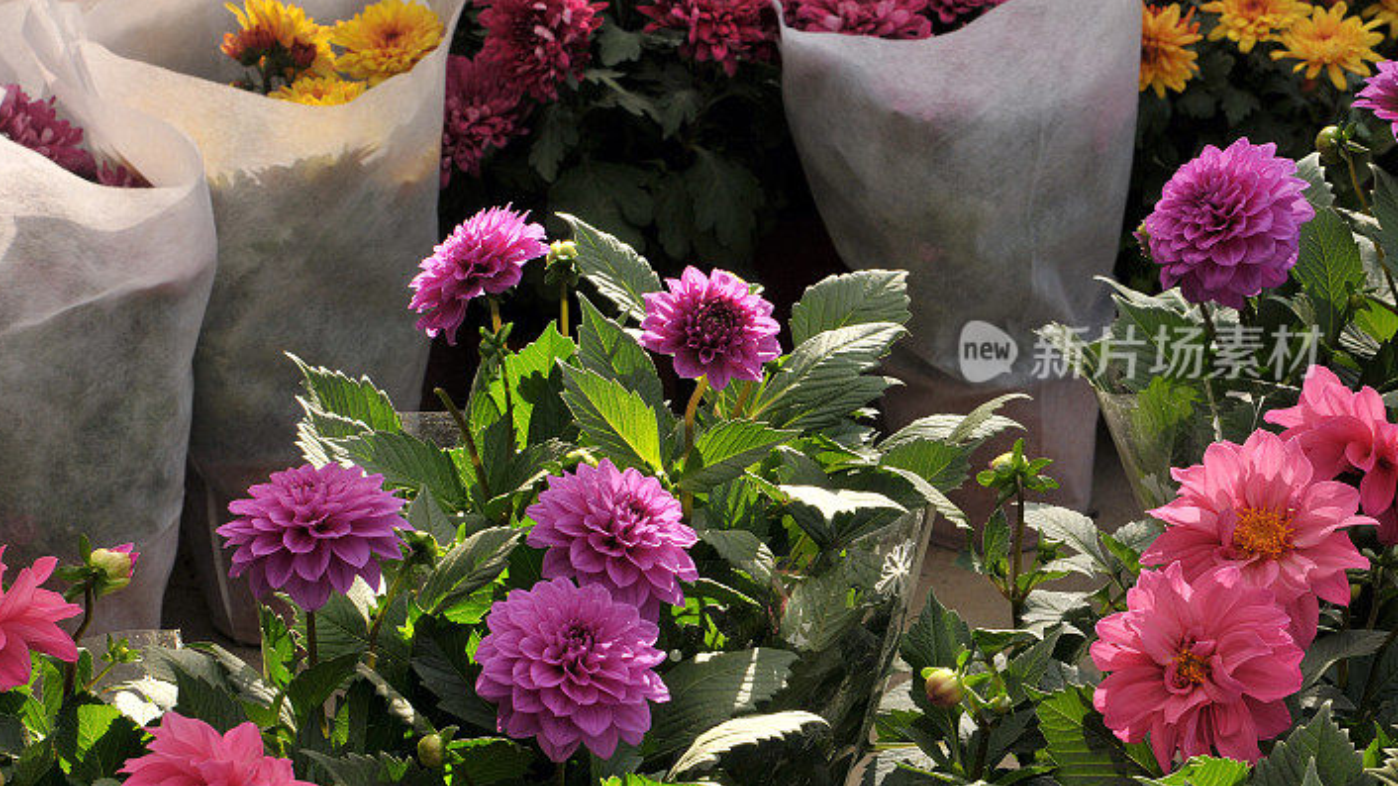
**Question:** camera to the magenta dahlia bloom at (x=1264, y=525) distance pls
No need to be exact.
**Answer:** 105 cm

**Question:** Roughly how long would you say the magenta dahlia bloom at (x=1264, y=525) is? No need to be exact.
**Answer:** 9 cm

